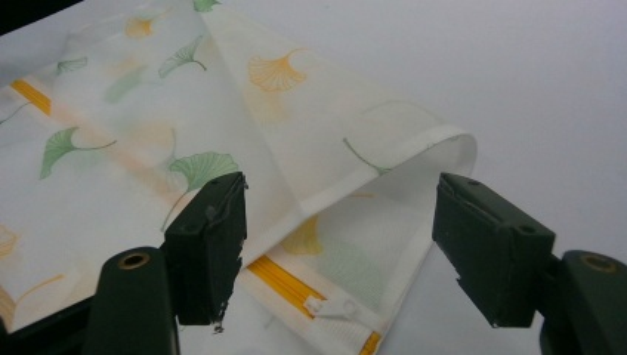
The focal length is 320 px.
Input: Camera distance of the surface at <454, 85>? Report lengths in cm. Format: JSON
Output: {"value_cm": 25.4}
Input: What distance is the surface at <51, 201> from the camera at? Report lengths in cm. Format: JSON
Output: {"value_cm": 21.7}
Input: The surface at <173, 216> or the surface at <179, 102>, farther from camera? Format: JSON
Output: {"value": "surface at <179, 102>"}
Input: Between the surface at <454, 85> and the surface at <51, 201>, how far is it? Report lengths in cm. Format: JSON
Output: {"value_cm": 30.7}
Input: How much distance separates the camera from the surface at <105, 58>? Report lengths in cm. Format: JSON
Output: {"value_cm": 33.6}
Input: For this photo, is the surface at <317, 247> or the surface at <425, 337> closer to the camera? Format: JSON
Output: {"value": "surface at <425, 337>"}
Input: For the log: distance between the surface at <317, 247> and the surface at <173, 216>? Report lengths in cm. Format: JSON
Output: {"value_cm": 9.2}
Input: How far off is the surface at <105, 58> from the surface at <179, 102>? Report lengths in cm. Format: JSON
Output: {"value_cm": 13.8}
